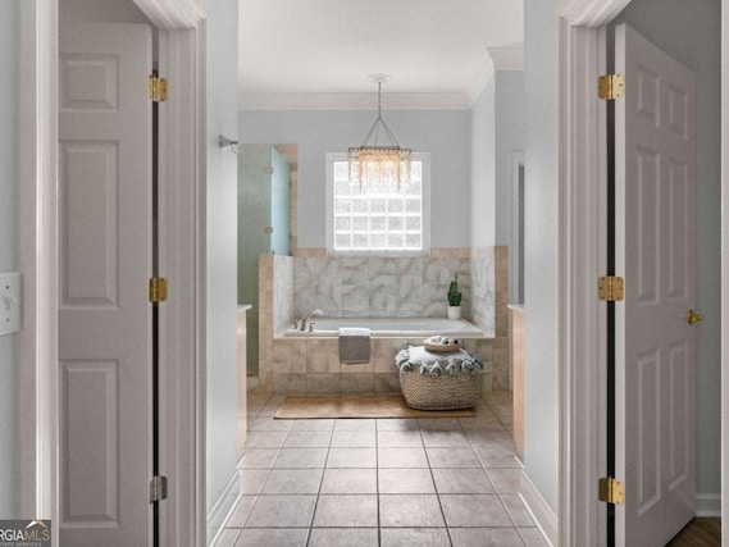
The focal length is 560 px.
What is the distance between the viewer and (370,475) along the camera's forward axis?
9.73 feet

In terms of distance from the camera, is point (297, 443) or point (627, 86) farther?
point (297, 443)

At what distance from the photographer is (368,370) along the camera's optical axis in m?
4.72

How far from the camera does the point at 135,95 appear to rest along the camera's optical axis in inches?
77.1

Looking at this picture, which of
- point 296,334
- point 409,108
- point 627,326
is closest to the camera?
point 627,326

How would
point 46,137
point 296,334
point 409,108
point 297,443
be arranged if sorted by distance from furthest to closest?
point 409,108 → point 296,334 → point 297,443 → point 46,137

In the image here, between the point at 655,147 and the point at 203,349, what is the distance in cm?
180

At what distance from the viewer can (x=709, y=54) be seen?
2.41 m

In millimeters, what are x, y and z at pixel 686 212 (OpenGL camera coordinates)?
(1268, 242, -2170)

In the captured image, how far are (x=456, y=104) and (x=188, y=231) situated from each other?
4350 millimetres

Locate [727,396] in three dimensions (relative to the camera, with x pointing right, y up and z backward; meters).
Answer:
(0.70, -0.24, -1.06)

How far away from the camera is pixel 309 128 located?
5814mm

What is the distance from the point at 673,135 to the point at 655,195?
11.8 inches

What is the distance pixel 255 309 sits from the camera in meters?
4.94

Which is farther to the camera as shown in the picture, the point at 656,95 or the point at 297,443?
the point at 297,443

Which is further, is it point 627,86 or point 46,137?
point 627,86

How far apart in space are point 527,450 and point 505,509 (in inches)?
11.4

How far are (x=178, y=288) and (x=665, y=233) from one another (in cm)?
180

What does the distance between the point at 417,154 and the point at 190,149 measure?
13.3 feet

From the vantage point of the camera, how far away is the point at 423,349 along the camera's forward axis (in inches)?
173

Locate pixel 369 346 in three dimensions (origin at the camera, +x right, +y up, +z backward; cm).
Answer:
(4, -61, -465)

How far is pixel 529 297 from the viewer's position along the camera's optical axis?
8.14 feet

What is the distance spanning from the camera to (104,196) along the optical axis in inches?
77.3
